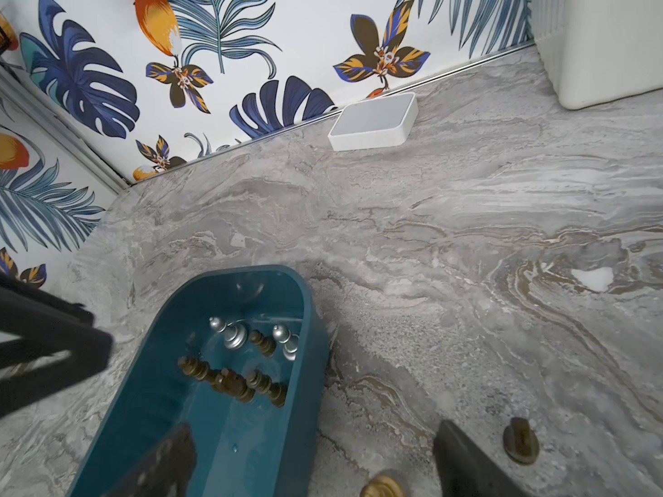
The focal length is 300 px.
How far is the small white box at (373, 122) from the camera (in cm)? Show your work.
Actual size ~ 11.6 cm
Opposite edges: (329, 130), (417, 116)
Apparent size = sqrt((417 - 329)**2 + (130 - 116)**2) = 89 px
Depth = focal length * actual size / apparent size = 300 * 11.6 / 89 = 39.1 cm
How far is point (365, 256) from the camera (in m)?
0.30
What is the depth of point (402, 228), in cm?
30.2
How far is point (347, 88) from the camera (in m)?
0.50
